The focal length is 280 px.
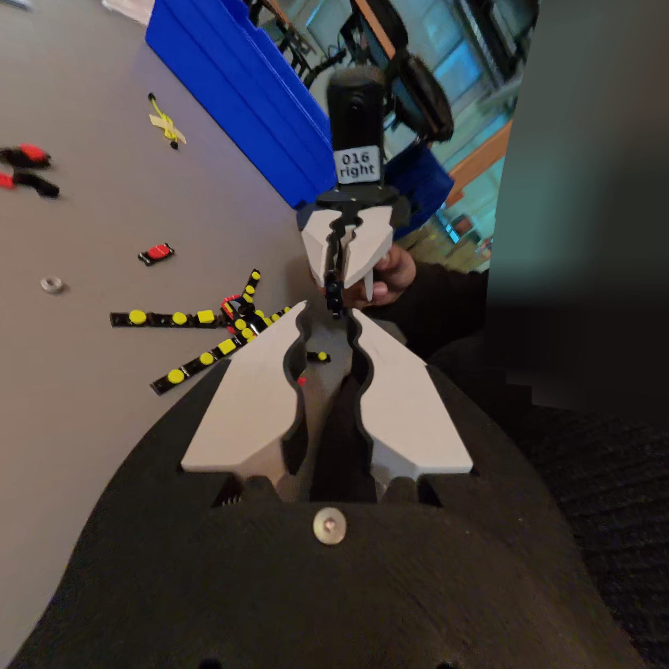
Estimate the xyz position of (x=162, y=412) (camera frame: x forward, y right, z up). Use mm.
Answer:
(157, -96, -43)

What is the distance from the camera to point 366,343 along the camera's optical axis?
0.105 m

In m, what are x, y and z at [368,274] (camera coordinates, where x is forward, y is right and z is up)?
(0.200, 0.024, 0.043)

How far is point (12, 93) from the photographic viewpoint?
185 mm

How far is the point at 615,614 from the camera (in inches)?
3.76

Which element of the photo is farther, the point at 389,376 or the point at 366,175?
the point at 366,175

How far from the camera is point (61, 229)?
165 millimetres

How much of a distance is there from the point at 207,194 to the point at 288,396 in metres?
0.293

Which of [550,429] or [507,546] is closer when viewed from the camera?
[507,546]

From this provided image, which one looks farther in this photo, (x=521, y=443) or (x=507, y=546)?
(x=521, y=443)

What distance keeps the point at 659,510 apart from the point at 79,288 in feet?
0.933

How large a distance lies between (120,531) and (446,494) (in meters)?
0.064

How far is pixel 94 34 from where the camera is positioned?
0.938 feet

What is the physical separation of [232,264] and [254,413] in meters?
0.222

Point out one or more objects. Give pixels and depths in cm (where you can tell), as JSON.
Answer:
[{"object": "blue bin", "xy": [246, 90], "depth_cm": 36.5}, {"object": "grey ring", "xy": [52, 284]}]

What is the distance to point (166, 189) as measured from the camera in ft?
0.820

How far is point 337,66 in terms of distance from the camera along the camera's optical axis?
13.531 ft

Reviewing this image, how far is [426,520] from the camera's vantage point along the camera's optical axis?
0.167ft
